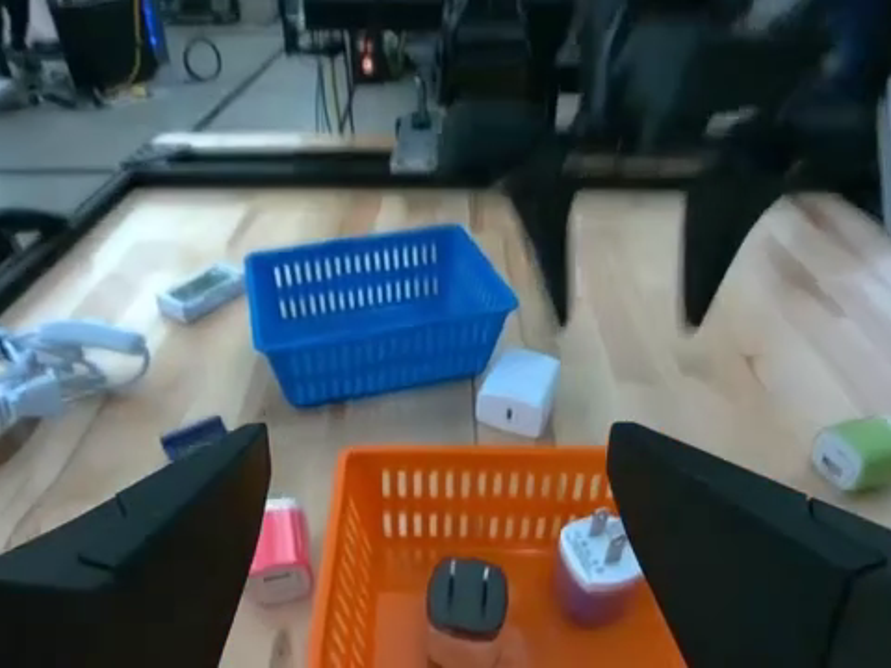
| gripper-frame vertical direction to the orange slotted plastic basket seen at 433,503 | down |
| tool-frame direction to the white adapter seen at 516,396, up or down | down |
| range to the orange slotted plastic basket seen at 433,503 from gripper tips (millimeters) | 162 |
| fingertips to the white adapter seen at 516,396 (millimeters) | 230 |
